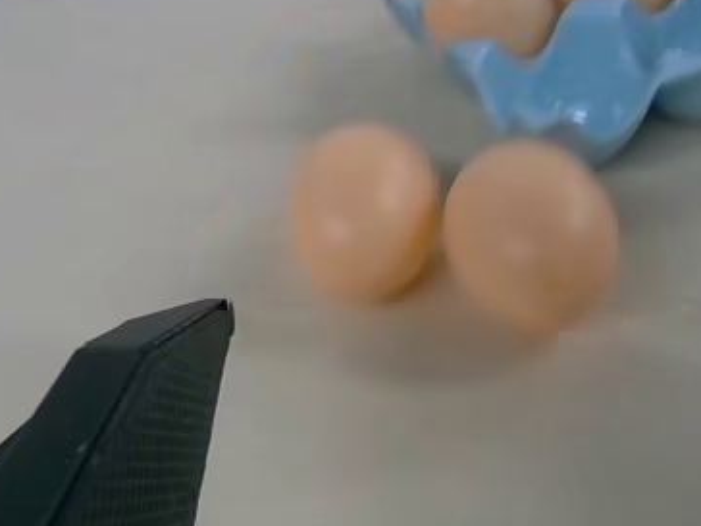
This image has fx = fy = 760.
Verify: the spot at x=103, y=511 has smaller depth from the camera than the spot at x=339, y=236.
yep
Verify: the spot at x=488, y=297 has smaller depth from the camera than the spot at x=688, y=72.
yep
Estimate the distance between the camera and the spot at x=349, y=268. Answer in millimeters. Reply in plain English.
Looking through the camera, the spot at x=349, y=268 is about 181 mm away.
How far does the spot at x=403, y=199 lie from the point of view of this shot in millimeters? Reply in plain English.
Along the camera's viewing axis, the spot at x=403, y=199 is 186 mm out.
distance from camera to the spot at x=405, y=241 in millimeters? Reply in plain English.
Seen from the camera, the spot at x=405, y=241 lies at a depth of 184 mm.
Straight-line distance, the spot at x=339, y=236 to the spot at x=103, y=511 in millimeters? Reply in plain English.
The spot at x=103, y=511 lies at a distance from the spot at x=339, y=236 of about 122 mm.
